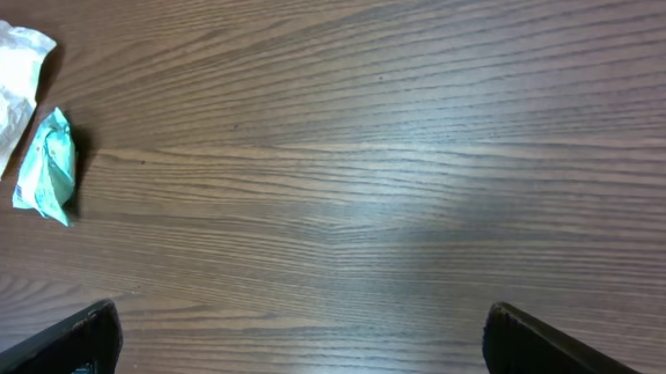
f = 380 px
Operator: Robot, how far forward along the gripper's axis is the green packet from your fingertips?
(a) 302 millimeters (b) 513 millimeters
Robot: (a) 302 millimeters
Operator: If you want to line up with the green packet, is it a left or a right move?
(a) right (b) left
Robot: (b) left
